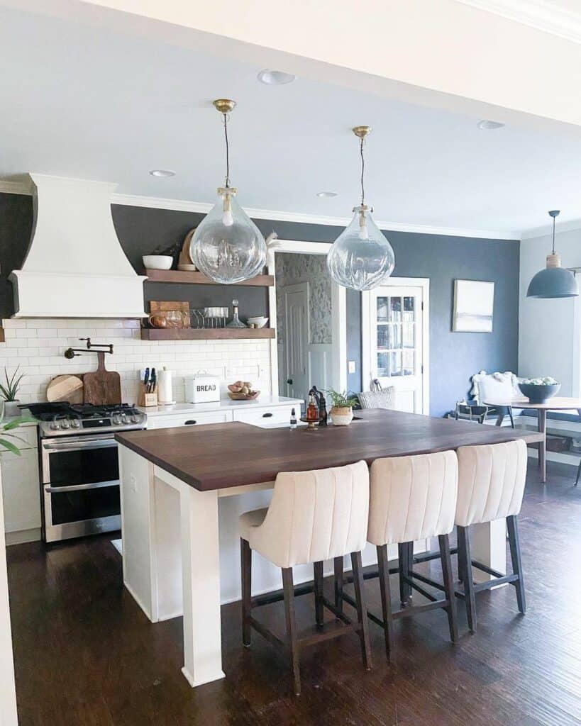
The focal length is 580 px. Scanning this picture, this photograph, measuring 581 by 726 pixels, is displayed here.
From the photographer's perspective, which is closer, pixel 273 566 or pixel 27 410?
pixel 273 566

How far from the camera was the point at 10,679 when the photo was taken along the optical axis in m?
1.72

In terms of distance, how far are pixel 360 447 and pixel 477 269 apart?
193 inches

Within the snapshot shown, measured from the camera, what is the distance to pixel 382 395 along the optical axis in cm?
566

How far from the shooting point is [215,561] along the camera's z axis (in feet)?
8.03

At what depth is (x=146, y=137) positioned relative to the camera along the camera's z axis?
354cm

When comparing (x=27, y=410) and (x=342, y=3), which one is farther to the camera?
(x=27, y=410)

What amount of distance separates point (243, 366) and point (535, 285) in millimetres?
2971

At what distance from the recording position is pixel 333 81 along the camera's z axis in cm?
197

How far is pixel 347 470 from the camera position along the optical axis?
2.38 m

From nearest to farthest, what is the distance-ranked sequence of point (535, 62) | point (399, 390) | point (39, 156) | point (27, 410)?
point (535, 62), point (39, 156), point (27, 410), point (399, 390)

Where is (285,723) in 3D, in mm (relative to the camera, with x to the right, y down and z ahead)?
(-18, 1339, 2158)

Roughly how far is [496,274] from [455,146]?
12.3 feet

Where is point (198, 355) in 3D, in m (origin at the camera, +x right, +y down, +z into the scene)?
(-0.85, -0.07, 5.41)

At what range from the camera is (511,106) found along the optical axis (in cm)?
224

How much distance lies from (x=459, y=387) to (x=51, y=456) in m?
4.74

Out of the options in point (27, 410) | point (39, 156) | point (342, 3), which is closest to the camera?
point (342, 3)

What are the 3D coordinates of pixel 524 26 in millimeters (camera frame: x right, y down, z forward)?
(901, -1296, 2238)

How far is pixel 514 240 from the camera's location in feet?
24.0

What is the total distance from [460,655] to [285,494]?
1.15 m

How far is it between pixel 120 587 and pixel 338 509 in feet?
5.68

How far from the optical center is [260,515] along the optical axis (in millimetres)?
2666

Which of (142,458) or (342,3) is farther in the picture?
(142,458)
